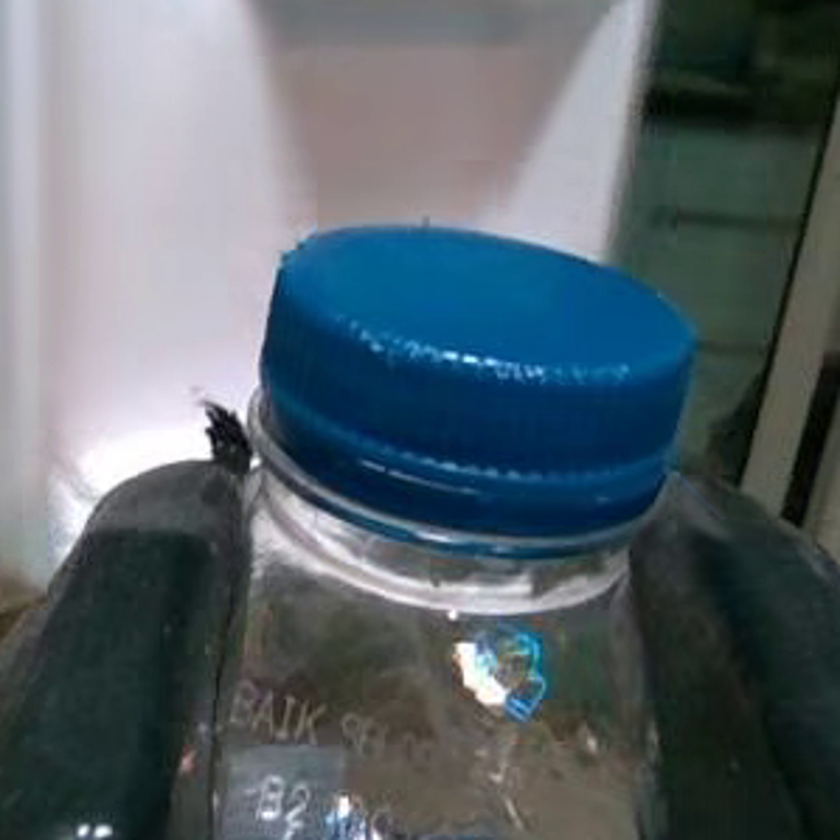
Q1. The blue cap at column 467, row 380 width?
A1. 0.028 m

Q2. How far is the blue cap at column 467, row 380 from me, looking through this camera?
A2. 0.068 m

